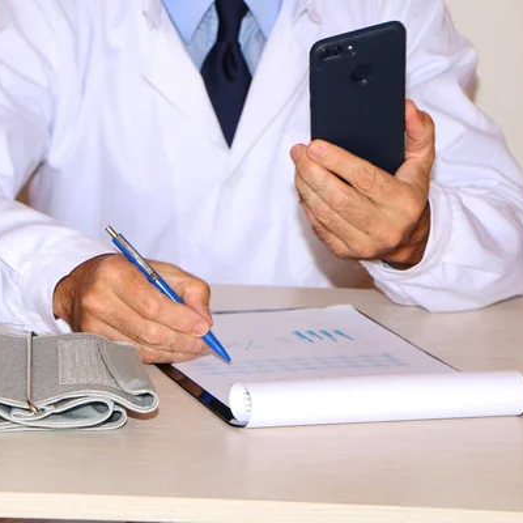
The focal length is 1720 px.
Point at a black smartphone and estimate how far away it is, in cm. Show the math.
Pixel: (361, 93)
Edges: (357, 30), (366, 160)
Apparent size = sqrt((366 - 357)**2 + (160 - 30)**2) = 130 px
Actual size ~ 10.4 cm
Depth = focal length * actual size / apparent size = 1720 * 10.4 / 130 = 137.6 cm
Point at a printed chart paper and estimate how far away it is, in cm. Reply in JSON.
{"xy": [341, 373], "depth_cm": 126.3}
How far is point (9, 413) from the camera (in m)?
1.141
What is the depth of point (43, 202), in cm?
189.0
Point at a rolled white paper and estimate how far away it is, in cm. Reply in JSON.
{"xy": [379, 398], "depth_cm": 118.0}
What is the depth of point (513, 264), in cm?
157.5
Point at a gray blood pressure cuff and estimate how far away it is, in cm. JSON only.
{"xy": [52, 382], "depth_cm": 115.1}
